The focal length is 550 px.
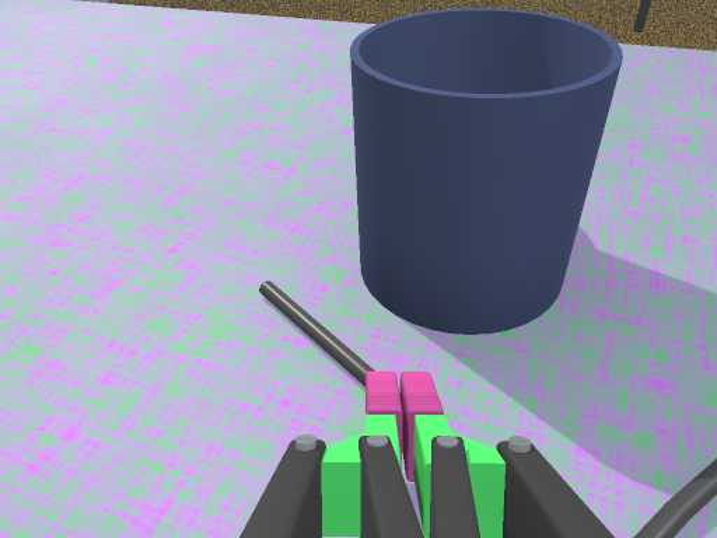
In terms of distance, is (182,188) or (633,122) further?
(633,122)

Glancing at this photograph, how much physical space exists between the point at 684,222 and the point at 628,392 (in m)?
0.118

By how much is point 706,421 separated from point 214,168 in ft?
0.878

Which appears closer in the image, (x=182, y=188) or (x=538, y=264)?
(x=538, y=264)

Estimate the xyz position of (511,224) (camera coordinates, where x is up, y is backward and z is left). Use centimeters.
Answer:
(1.5, -18.1, -5.1)

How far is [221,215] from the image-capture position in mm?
285

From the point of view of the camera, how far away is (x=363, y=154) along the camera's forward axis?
19.5 cm

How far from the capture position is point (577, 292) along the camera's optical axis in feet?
0.756

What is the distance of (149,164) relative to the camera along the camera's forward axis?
0.330 m

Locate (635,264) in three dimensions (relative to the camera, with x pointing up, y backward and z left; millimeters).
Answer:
(2, -243, -122)

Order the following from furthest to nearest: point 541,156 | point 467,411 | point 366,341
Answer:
point 366,341, point 467,411, point 541,156

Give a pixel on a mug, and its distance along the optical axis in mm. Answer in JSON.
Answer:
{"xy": [475, 161], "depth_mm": 167}

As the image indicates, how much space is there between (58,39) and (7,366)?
437 mm

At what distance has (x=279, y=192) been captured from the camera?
0.985 ft

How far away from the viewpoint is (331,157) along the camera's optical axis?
328 mm

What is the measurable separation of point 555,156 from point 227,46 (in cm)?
40.5

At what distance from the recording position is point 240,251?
0.856 feet

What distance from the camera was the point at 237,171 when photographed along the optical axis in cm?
32.0
